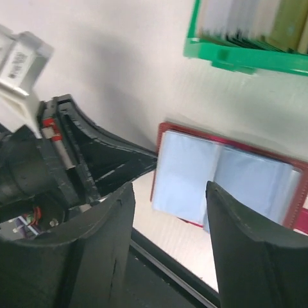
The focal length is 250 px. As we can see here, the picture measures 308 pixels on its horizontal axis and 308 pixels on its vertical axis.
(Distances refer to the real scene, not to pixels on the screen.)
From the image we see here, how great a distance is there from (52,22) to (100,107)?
14.3 cm

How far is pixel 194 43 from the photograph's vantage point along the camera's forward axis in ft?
0.63

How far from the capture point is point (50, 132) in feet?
0.70

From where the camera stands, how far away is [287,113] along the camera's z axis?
21.0 cm

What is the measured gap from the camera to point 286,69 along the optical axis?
137 mm

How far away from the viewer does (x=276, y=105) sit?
21.4 centimetres

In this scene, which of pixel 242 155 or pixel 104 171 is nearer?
pixel 242 155

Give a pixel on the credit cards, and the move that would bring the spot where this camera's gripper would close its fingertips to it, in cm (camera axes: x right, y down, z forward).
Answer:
(258, 18), offset (6.0, -11.0, 1.3)

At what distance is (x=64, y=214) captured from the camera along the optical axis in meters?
0.41

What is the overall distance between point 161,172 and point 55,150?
0.11 metres

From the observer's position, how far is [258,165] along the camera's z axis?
219 mm

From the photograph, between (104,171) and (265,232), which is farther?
(104,171)

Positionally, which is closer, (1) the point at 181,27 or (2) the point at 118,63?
(1) the point at 181,27

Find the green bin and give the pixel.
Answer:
(255,56)

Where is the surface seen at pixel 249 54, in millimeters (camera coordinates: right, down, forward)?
(58, -60, 148)

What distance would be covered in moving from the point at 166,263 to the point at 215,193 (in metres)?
0.24

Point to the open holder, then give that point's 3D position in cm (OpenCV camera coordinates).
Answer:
(229, 180), at (7.2, 2.5, 23.3)

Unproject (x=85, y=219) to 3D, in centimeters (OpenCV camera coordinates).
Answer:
(-2.4, 2.3, 9.1)

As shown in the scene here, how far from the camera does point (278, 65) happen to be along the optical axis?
13.9cm

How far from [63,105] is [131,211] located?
140 mm
